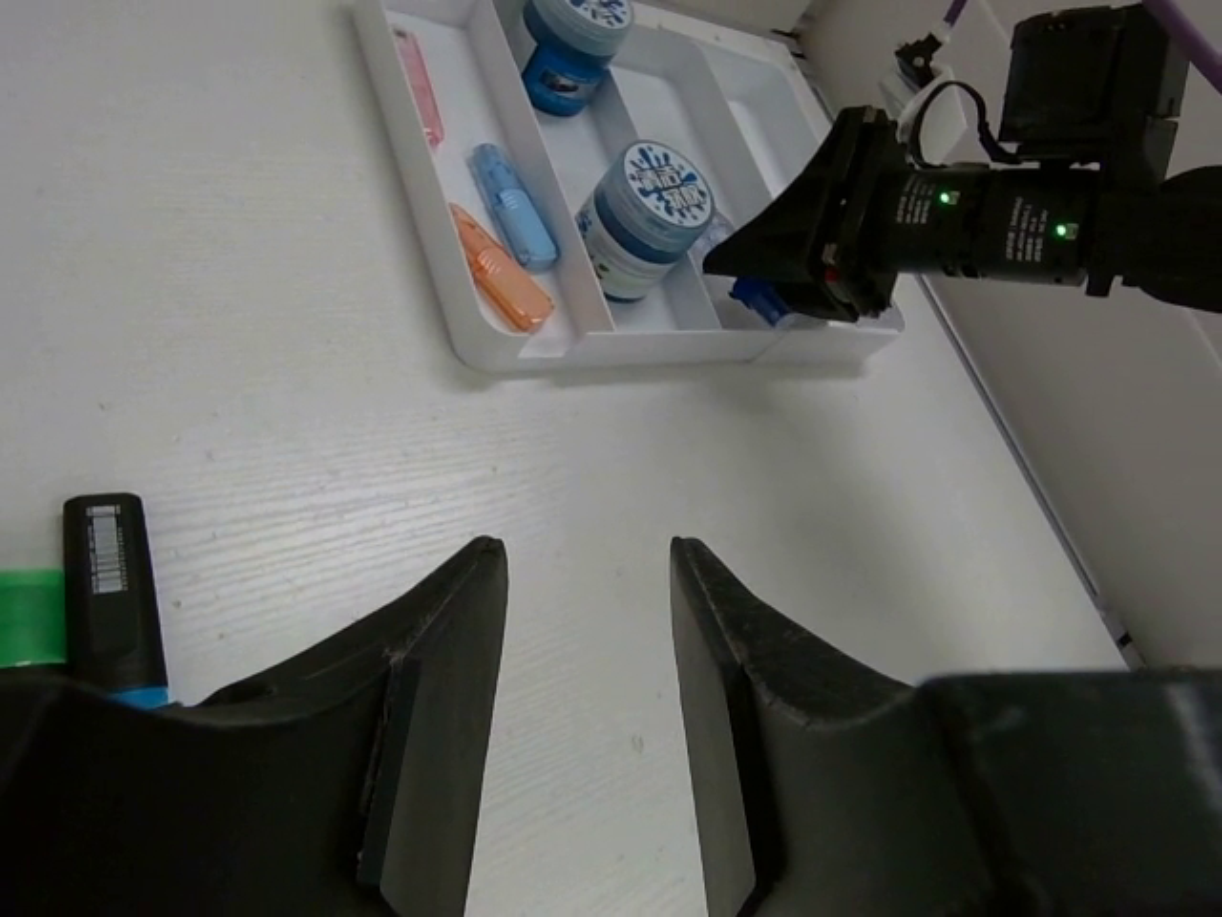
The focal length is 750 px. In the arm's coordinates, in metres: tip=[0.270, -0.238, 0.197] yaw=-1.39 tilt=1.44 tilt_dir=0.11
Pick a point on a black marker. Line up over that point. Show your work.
Black marker: at (117, 654)
Spot straight below the gripper: (358, 725)
Offset right in the image ≈ -0.085 m
Offset up in the image ≈ 0.011 m
Image right, in the arm's axes = (cos(yaw), sin(yaw)) = (cos(-1.39), sin(-1.39)) = (0.180, -0.984)
Image up, in the arm's axes = (-sin(yaw), cos(yaw)) = (0.984, 0.180)
Move = offset right * image right + offset up * image up = -0.085 * (0.180, -0.984) + 0.011 * (0.984, 0.180) = (-0.004, 0.086) m
Goal = tip + move = (0.270, -0.238) + (-0.004, 0.086) = (0.266, -0.152) m
Distance to move = sqrt((-0.004)^2 + 0.086^2) = 0.086 m
Already lined up (within 0.02 m)? 0.086 >= 0.02, so no
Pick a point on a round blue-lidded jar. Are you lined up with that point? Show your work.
Round blue-lidded jar: at (652, 205)
Spot straight below the gripper: (358, 725)
Offset right in the image ≈ 0.090 m
Offset up in the image ≈ 0.266 m
Image right, in the arm's axes = (cos(yaw), sin(yaw)) = (cos(-1.39), sin(-1.39)) = (0.180, -0.984)
Image up, in the arm's axes = (-sin(yaw), cos(yaw)) = (0.984, 0.180)
Move = offset right * image right + offset up * image up = 0.090 * (0.180, -0.984) + 0.266 * (0.984, 0.180) = (0.278, -0.041) m
Goal = tip + move = (0.270, -0.238) + (0.278, -0.041) = (0.548, -0.279) m
Distance to move = sqrt(0.278^2 + (-0.041)^2) = 0.281 m
Lined up (within 0.02 m)? 0.281 >= 0.02, so no
